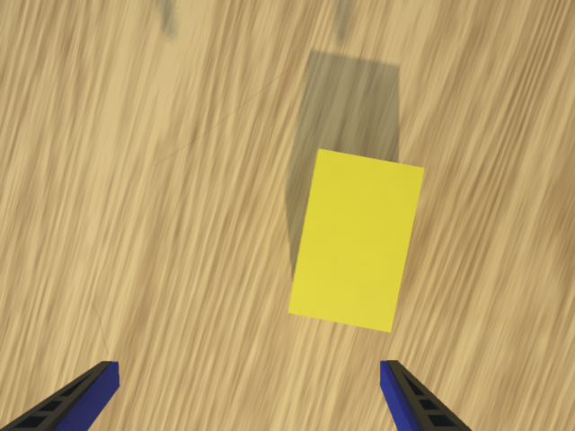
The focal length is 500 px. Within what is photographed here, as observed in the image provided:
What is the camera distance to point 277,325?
0.27 m

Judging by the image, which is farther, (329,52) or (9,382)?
(9,382)

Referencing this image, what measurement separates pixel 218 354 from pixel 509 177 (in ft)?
0.60

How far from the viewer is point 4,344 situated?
0.920ft

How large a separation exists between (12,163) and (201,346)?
14.4 centimetres

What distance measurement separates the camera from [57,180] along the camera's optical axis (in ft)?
0.89

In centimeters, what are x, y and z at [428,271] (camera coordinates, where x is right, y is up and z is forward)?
(7.5, -3.0, 26.8)

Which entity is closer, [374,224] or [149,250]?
[374,224]

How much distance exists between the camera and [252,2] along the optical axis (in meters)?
0.26

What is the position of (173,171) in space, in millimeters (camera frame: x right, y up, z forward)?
(-61, 24, 269)

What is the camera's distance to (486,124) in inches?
10.25

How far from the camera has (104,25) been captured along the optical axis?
0.27 meters

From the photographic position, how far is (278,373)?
27.5 cm

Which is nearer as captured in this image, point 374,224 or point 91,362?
point 374,224

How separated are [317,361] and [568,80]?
0.649 ft

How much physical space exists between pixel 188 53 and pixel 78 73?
60 mm

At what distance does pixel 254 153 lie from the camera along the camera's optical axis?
26.7cm
